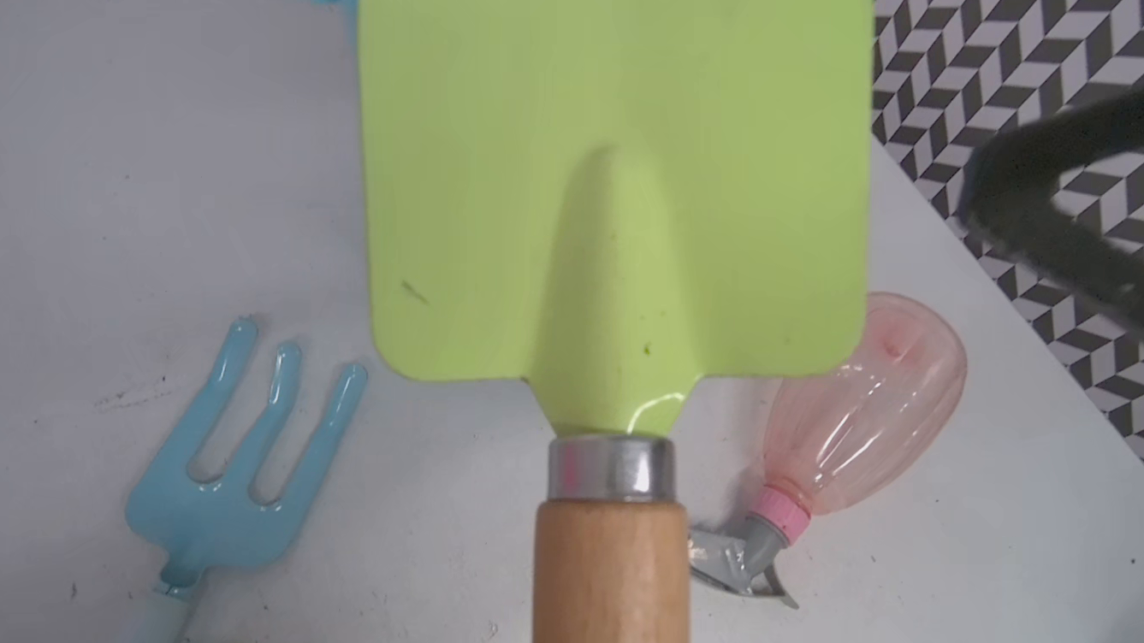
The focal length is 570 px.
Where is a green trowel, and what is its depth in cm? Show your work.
Location: (618, 11)
Edge pixels: (389, 363), (836, 363)
Apparent size = 836 - 389 = 447 px
Physical size ≈ 6.9 cm
Distance from the camera = focal length · physical size / apparent size = 570 · 6.9 / 447 = 8.8 cm
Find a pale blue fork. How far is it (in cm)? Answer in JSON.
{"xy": [207, 521], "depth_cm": 24.3}
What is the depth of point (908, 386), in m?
0.311
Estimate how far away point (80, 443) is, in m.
0.251
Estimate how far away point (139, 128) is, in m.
0.326
